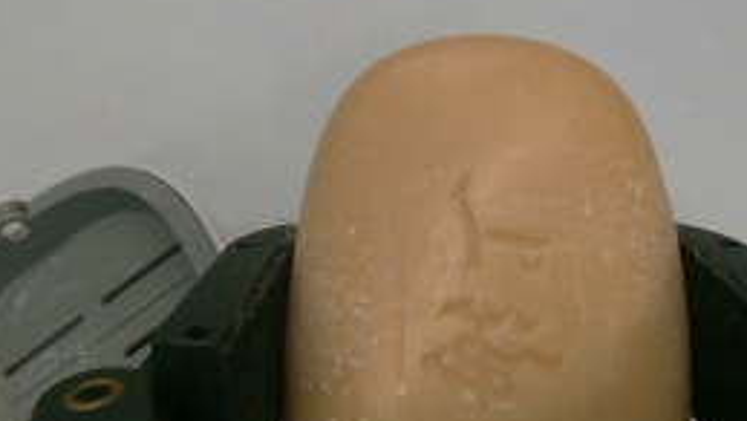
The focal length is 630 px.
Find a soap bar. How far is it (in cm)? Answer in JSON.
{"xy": [485, 344], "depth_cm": 7.2}
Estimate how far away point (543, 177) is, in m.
0.080
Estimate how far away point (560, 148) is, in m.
0.082
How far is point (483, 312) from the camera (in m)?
0.073
